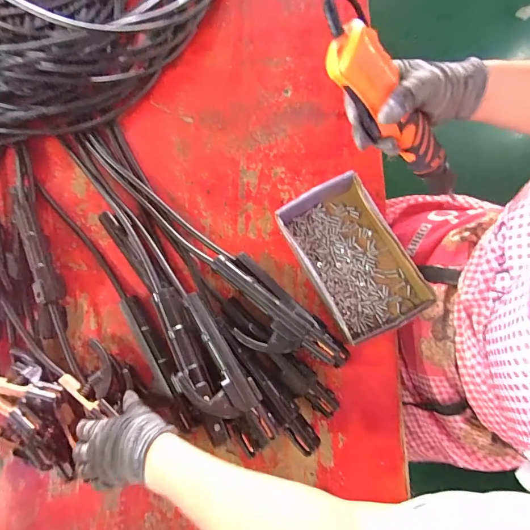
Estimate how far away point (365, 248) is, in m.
0.451
